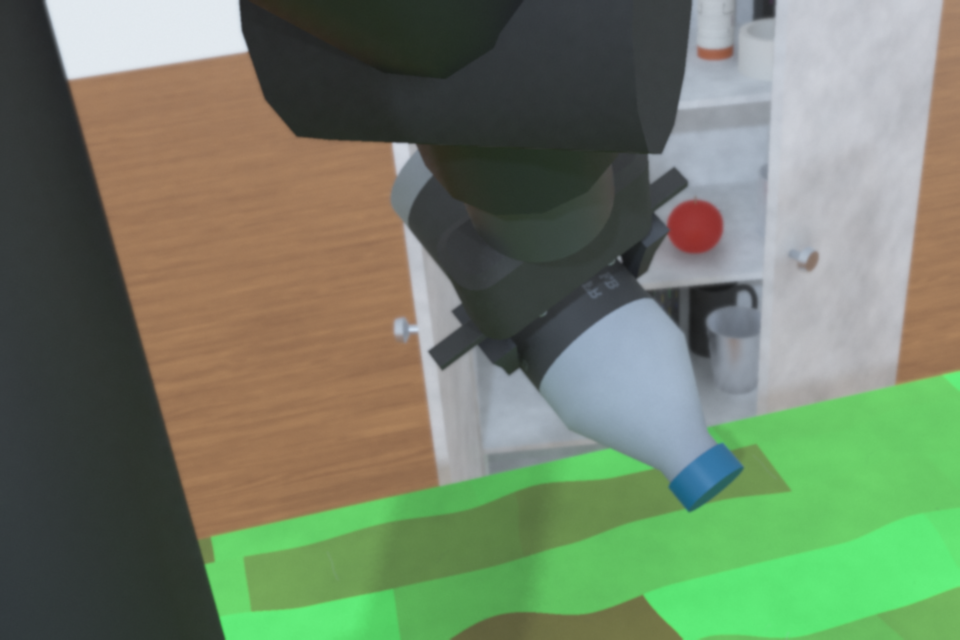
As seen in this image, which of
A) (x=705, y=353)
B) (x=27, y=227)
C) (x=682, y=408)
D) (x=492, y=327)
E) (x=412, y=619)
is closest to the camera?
(x=27, y=227)

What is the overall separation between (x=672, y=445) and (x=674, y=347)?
41 mm

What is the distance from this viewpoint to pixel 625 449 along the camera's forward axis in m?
0.478

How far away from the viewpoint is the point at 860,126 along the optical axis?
4.082ft

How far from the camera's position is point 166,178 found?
124.30 inches

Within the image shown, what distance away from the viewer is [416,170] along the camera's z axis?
0.513 m

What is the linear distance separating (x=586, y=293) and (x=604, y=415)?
0.170 feet

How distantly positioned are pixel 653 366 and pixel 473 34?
258 mm

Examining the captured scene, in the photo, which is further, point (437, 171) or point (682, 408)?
point (682, 408)

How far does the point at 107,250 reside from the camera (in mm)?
139

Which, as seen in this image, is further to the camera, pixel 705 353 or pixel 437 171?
pixel 705 353

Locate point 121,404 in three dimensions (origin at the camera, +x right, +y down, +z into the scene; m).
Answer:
(-0.045, 0.011, 0.141)

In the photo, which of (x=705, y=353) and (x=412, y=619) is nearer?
(x=412, y=619)

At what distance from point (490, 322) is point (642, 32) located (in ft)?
0.634

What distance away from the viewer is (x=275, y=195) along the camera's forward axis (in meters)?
2.992

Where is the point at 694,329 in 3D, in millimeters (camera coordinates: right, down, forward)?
(325, 14, 1708)

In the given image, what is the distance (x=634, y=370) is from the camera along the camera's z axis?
464 mm

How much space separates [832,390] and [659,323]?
101.8 centimetres

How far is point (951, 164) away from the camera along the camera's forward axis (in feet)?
9.156

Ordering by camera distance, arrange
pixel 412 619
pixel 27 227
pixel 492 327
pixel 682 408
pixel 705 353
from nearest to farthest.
pixel 27 227
pixel 492 327
pixel 682 408
pixel 412 619
pixel 705 353

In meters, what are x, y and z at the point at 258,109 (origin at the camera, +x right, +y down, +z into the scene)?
(-0.701, -0.667, 3.574)

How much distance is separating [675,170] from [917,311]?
1948 millimetres

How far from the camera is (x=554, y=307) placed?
477 millimetres
